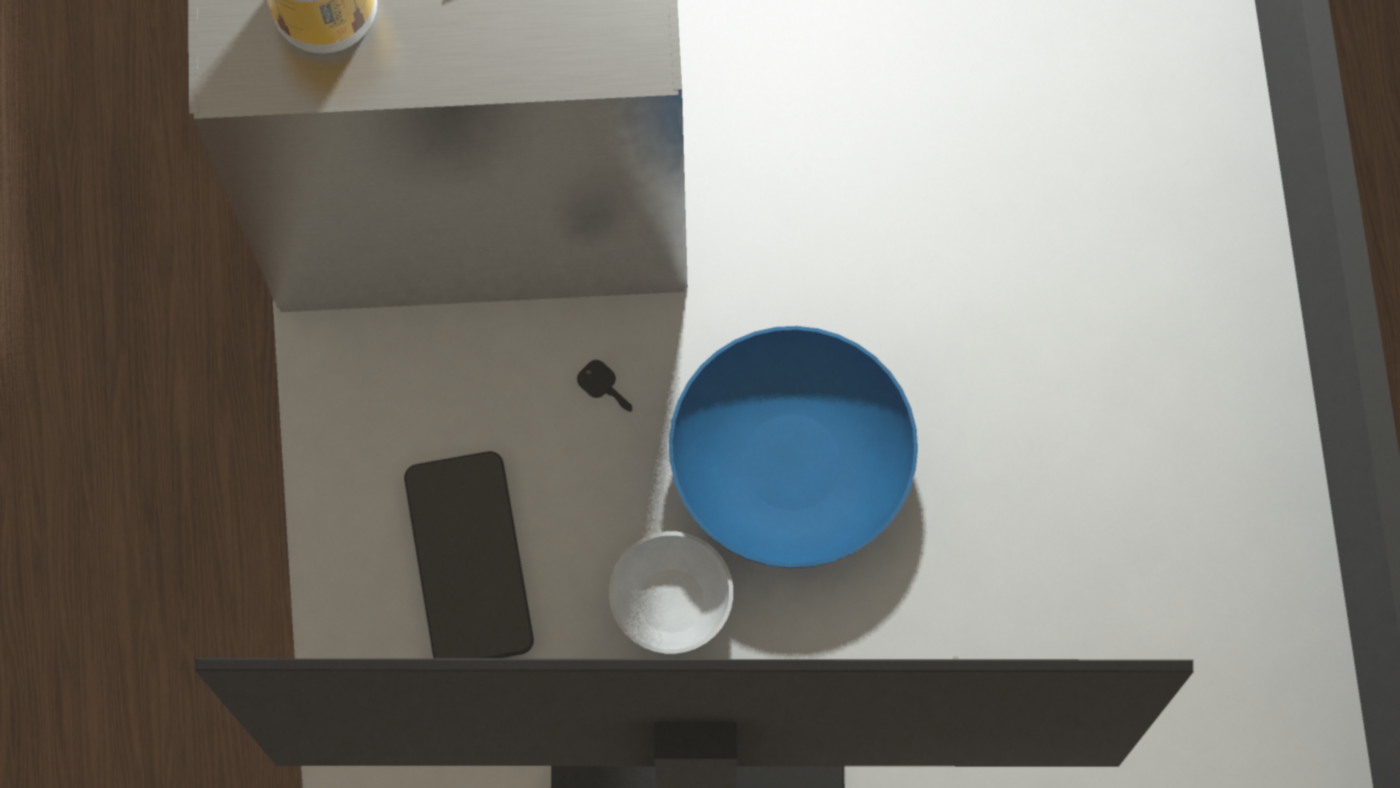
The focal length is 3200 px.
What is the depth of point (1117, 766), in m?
2.33
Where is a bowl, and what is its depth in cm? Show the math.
Location: (793, 446)
Edge pixels: (669, 447), (917, 447)
Apparent size = 917 - 669 = 248 px
True size ≈ 18.8 cm
Distance = focal length * true size / apparent size = 3200 * 18.8 / 248 = 242.6 cm
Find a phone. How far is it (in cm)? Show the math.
Location: (468, 557)
Edge pixels: (418, 567), (518, 550)
Apparent size = sqrt((518 - 418)^2 + (567 - 550)^2) = 101 px
True size ≈ 7.7 cm
Distance = focal length * true size / apparent size = 3200 * 7.7 / 101 = 244.0 cm
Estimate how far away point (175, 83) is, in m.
3.21
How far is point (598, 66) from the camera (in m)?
2.10
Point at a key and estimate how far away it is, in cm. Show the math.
Location: (601, 382)
Edge pixels: (584, 367), (629, 411)
Apparent size = sqrt((629 - 584)^2 + (411 - 367)^2) = 63 px
True size ≈ 4.9 cm
Distance = focal length * true size / apparent size = 3200 * 4.9 / 63 = 248.9 cm
